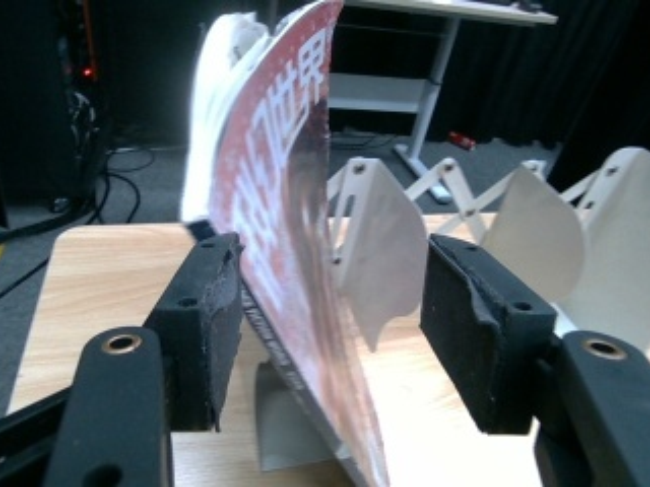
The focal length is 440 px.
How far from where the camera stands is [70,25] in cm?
136.7

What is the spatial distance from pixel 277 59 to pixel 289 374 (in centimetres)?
12.7

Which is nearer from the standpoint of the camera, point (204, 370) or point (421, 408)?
point (204, 370)

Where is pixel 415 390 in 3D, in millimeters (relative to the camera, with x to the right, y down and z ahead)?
(72, 118, 359)

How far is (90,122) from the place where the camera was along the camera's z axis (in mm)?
1526

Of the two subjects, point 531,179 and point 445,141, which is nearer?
point 531,179

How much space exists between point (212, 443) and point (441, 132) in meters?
2.329

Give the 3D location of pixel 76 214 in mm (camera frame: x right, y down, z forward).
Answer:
(-826, -98, 1391)

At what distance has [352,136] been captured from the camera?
220.1 cm

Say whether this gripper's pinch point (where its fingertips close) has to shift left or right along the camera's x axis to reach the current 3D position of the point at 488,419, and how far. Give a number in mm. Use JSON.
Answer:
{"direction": "right", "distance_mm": 27}

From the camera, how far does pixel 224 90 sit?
14.6 cm

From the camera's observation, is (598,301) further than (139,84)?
No

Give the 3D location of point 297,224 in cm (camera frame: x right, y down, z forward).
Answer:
(-1.5, -1.0, 23.0)

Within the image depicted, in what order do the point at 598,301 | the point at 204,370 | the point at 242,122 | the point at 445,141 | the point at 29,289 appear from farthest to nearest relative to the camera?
the point at 445,141, the point at 29,289, the point at 598,301, the point at 242,122, the point at 204,370

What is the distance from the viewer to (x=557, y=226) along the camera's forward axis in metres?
0.339

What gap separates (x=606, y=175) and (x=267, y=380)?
1.107 feet

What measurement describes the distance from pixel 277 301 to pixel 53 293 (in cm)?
31.2

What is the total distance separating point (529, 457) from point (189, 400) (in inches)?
13.23

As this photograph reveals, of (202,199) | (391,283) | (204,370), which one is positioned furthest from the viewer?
(391,283)

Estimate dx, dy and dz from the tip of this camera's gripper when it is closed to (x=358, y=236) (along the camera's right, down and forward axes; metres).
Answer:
(0.025, -0.012, 0.244)

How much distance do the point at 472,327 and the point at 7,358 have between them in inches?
47.00

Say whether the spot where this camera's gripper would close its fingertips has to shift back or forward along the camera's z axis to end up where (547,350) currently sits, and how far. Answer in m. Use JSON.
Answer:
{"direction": "back", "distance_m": 0.039}

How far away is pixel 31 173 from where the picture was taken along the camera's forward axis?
1306mm

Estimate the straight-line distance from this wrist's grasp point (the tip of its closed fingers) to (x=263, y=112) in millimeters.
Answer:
91

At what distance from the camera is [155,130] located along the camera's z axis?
191.1 cm

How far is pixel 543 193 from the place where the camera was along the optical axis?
0.350 meters

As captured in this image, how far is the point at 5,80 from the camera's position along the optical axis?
3.722 ft
